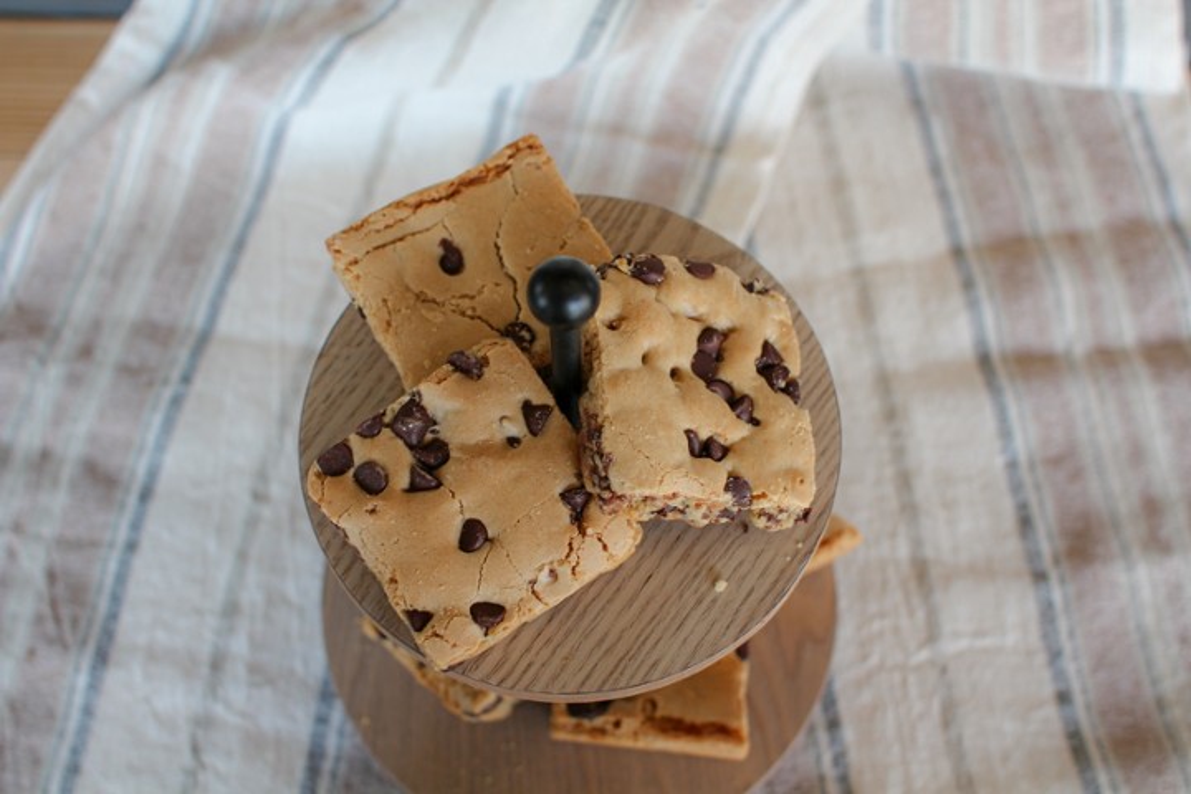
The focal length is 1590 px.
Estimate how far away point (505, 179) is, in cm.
61.2
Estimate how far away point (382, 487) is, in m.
0.555
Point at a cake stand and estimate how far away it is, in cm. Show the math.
Position in the image: (612, 609)
Edges: (325, 629), (821, 535)
Apparent size = √((821 − 325)² + (629 − 535)²) = 505 px
Actual size ≈ 18.4 cm
Distance from the camera = focal length × actual size ÷ apparent size = 1590 × 18.4 ÷ 505 = 57.9 cm
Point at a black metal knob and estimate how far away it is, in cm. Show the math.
Position in the image: (564, 321)
Edges: (561, 257), (573, 424)
Apparent size = √((573 − 561)² + (424 − 257)²) = 167 px
Actual size ≈ 5.2 cm
Distance from the camera = focal length × actual size ÷ apparent size = 1590 × 5.2 ÷ 167 = 49.5 cm
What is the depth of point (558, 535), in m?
0.548
